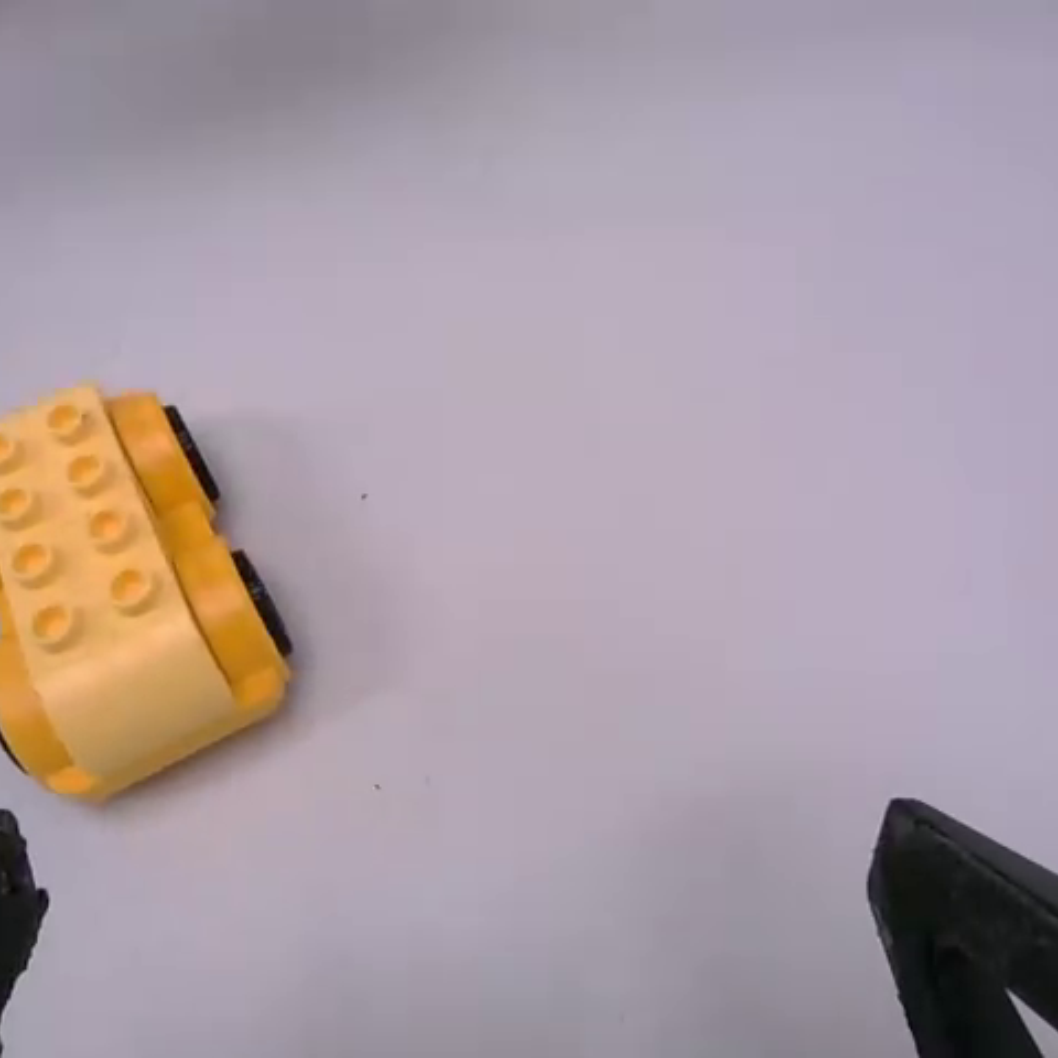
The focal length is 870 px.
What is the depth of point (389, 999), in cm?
16.7
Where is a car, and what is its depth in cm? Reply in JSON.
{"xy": [102, 585], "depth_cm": 17.3}
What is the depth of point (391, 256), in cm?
26.8
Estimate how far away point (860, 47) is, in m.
0.307
